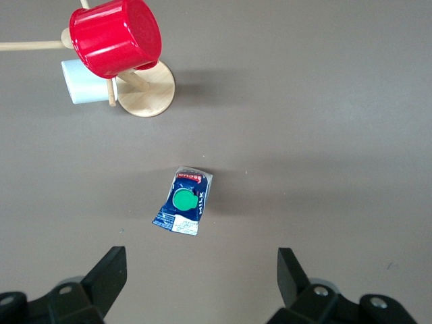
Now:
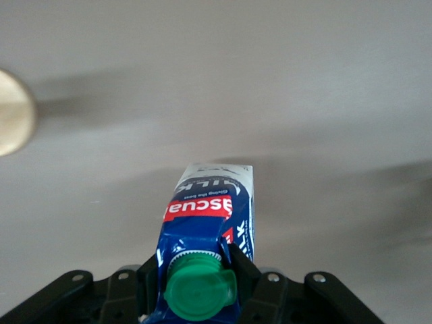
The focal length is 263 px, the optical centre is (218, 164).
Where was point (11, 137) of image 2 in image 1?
[158, 105]
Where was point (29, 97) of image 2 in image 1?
[173, 81]
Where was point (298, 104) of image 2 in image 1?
[348, 109]
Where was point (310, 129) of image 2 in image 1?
[353, 127]
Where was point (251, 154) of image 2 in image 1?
[311, 138]
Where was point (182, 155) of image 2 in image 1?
[265, 133]
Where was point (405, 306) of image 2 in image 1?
[403, 263]
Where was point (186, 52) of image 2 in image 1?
[279, 65]
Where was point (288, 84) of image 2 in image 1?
[343, 95]
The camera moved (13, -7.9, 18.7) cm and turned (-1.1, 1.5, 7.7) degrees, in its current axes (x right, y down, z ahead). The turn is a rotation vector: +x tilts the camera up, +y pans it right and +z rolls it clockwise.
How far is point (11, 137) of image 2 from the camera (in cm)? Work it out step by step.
Same point in image 1: (158, 105)
Lens distortion: small
With the camera's turn undone = (158, 105) rotated by (1.1, -1.5, -7.7) degrees = (143, 108)
Parallax in x = 143 − 11 = 132 px
Pixels from centre = 143 − 218 = -75 px
Depth = (focal length × move right − pixels from centre × move ahead) ÷ parallax = (263 × 13 − (-75) × 18.7) ÷ 132 = (3419 − (-1402.5)) ÷ 132 = 4821.5 ÷ 132 = 36.5 cm
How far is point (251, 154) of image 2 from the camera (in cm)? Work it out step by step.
Same point in image 1: (311, 138)
Lens distortion: small
With the camera's turn undone = (311, 138) rotated by (1.1, -1.5, -7.7) degrees = (299, 121)
Parallax in x = 299 − 251 = 48 px
Pixels from centre = 299 − 218 = 81 px
Depth = (focal length × move right − pixels from centre × move ahead) ÷ parallax = (263 × 13 − 81 × 18.7) ÷ 48 = (3419 − 1514.7) ÷ 48 = 1904.3 ÷ 48 = 39.7 cm
